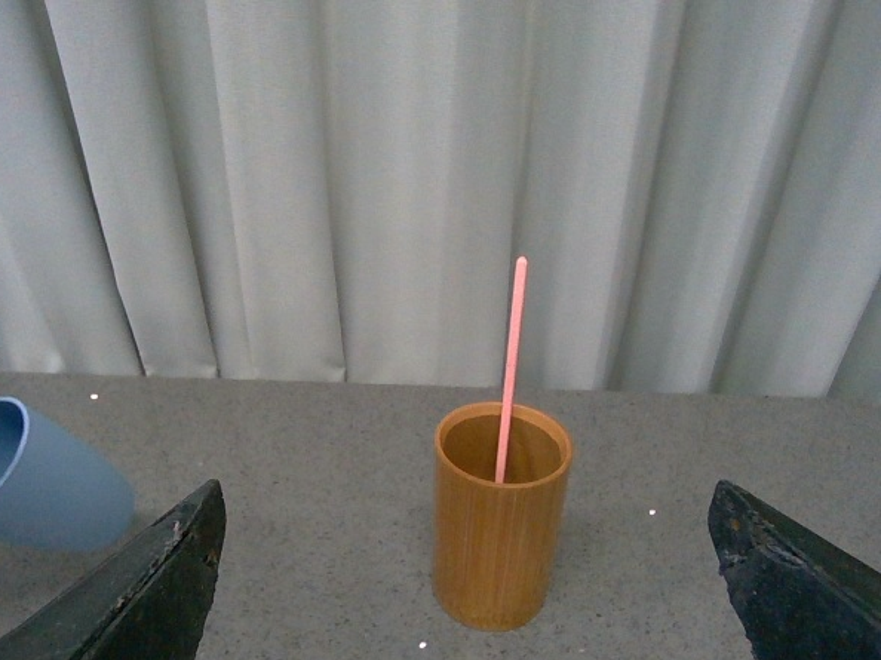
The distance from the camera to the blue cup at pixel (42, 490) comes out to 13.1 inches.
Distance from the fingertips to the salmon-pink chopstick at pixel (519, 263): 11.6 inches.
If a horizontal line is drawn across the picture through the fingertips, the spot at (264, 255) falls above it.
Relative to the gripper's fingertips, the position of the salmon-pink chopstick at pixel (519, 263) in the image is higher.
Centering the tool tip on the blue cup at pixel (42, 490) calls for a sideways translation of 8.5 inches to the left.
